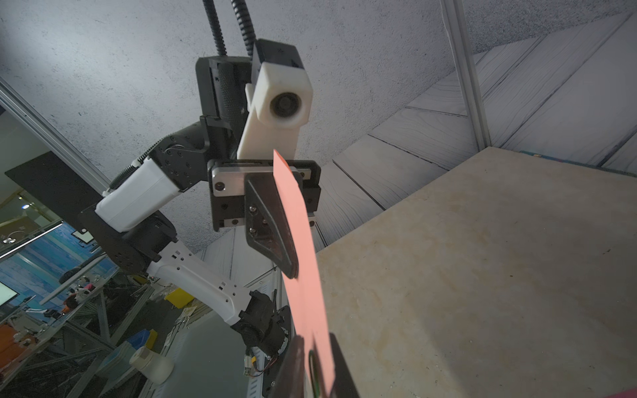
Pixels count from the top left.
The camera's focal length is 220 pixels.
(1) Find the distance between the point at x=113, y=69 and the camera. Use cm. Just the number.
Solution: 51.5
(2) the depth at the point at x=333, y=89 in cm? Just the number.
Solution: 58.7
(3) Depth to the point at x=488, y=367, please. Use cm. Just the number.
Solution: 31.1
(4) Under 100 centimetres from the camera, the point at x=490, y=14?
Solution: Yes
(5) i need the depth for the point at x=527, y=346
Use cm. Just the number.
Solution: 30.6
